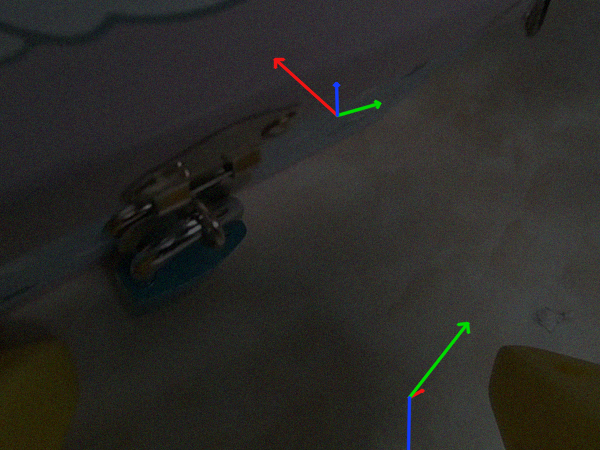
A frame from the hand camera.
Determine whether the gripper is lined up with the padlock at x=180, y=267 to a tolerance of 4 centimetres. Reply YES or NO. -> YES
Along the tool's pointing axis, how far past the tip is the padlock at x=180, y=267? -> About 0.7 centimetres
